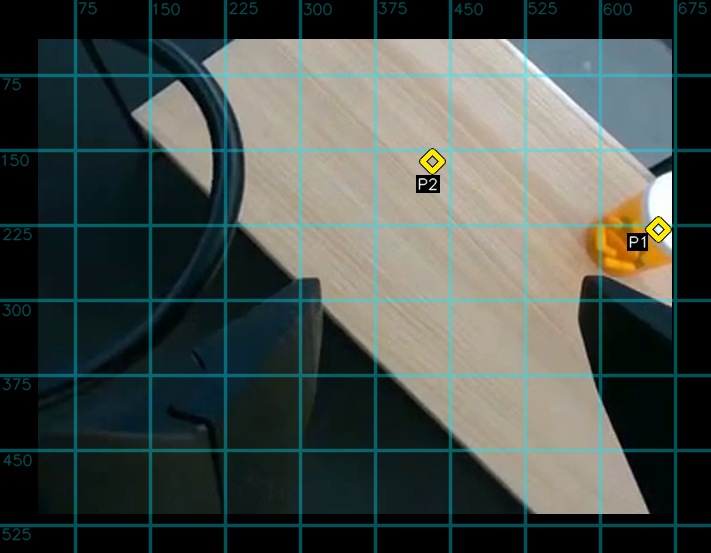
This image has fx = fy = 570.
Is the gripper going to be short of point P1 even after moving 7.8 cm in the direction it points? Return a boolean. true
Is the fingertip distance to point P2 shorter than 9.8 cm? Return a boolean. false
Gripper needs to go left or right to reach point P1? It's right for point P1.
